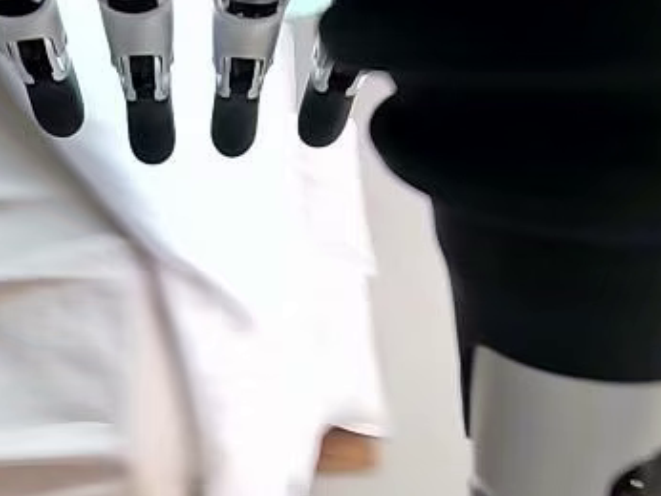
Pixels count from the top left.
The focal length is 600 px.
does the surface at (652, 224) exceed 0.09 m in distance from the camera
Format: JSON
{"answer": false}
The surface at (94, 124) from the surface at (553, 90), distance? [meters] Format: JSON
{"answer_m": 0.438}
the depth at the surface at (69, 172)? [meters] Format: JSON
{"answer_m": 0.469}
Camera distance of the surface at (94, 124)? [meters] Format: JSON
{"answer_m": 0.447}
